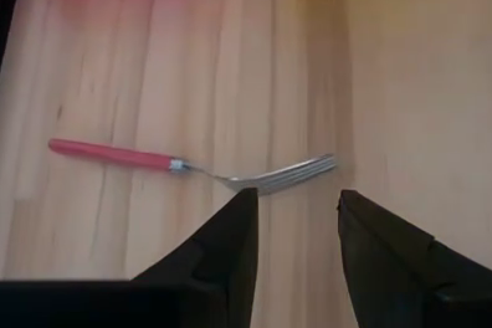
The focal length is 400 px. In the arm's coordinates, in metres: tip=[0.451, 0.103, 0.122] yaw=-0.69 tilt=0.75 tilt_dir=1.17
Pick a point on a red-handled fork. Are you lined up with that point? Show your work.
Red-handled fork: pixel (183, 167)
Going straight down, the gripper lands at: (350, 252)
Offset right in the picture ≈ -0.097 m
Offset up in the picture ≈ 0.053 m
Picture right, in the arm's axes = (cos(yaw), sin(yaw)) = (cos(-0.69), sin(-0.69)) = (0.771, -0.637)
Picture up, in the arm's axes = (-sin(yaw), cos(yaw)) = (0.637, 0.771)
Move = offset right × picture right + offset up × picture up = -0.097 × (0.771, -0.637) + 0.053 × (0.637, 0.771) = (-0.041, 0.103) m
Target = tip + move = (0.451, 0.103) + (-0.041, 0.103) = (0.410, 0.206) m
Distance to move = √((-0.041)² + 0.103²) = 0.111 m
Lined up (within 0.02 m)? 0.111 ≥ 0.02, so no
